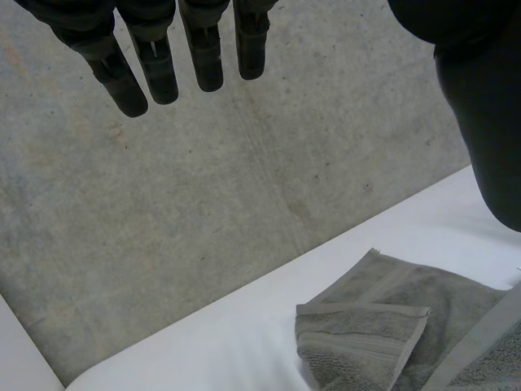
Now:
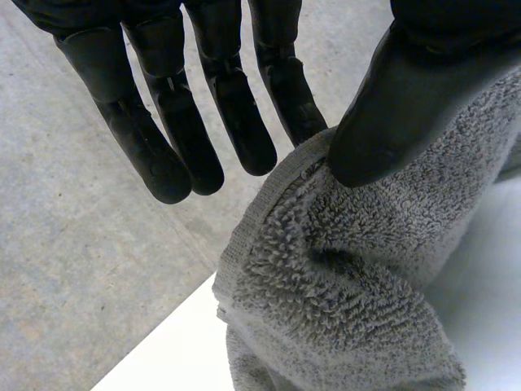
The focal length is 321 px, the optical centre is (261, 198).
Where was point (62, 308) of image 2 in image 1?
[172, 249]
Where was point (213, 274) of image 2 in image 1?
[300, 255]
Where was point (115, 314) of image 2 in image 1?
[211, 267]
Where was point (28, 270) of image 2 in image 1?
[153, 211]
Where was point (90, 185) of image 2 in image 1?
[216, 148]
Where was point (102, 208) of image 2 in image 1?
[221, 172]
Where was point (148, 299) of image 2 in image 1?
[240, 262]
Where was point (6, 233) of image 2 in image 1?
[143, 176]
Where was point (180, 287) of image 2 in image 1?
[268, 259]
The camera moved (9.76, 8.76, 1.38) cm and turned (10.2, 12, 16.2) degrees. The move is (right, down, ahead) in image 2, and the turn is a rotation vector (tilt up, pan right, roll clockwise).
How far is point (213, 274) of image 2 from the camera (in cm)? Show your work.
In image 1: (300, 255)
Lens distortion: small
Corrected for the turn = (300, 255) rotated by (-10.2, -12, -16.2) degrees = (257, 311)
Shift in x = 257 - 213 = 44 px
Pixels from centre = 257 - 261 = -4 px
Depth = (focal length * move right - pixels from centre * move ahead) / shift = (321 * 9.76 - (-4) * 1.38) / 44 = (3132.96 - (-5.52)) / 44 = 3138.48 / 44 = 71.3 cm
